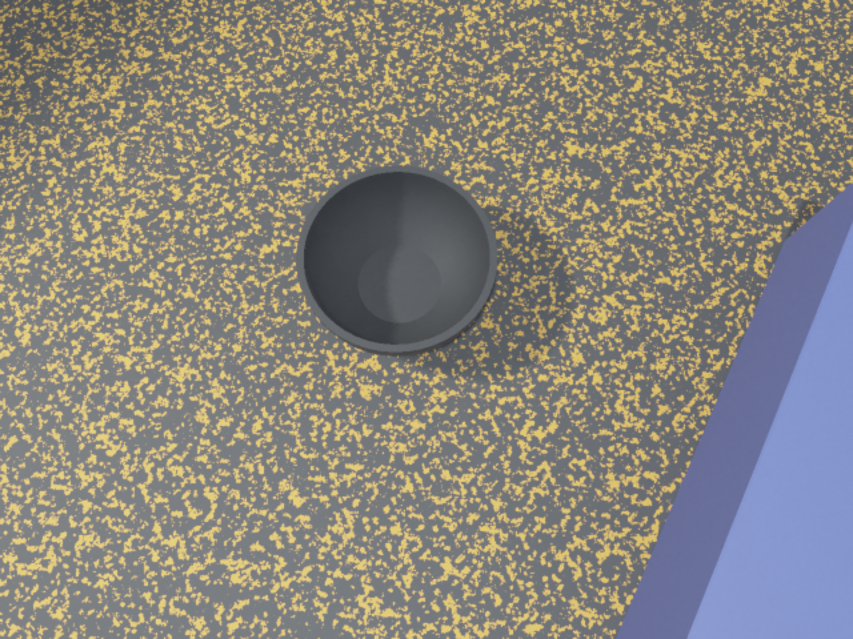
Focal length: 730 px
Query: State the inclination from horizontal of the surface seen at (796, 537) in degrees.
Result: 0
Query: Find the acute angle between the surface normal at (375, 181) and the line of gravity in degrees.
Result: 83
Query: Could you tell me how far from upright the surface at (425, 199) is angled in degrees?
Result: 23
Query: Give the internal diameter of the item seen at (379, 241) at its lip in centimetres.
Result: 9.0
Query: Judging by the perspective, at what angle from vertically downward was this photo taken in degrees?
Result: 18
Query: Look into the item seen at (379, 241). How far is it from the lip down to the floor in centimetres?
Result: 3.9
